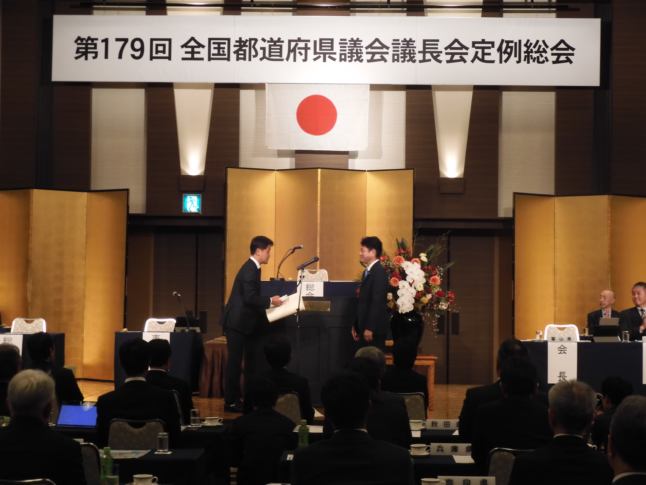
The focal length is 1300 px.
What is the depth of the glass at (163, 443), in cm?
764.0
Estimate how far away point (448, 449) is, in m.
7.245
